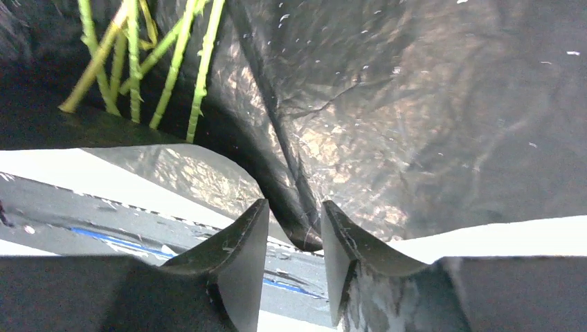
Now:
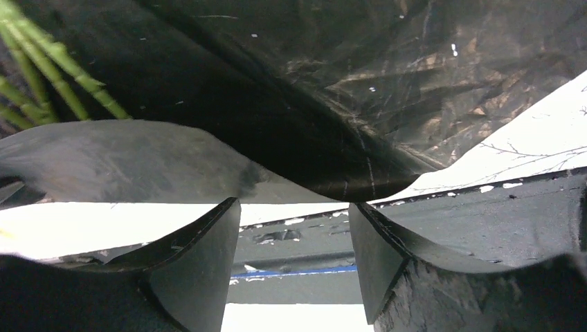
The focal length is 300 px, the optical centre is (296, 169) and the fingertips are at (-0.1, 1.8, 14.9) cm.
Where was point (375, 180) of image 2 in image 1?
[303, 237]
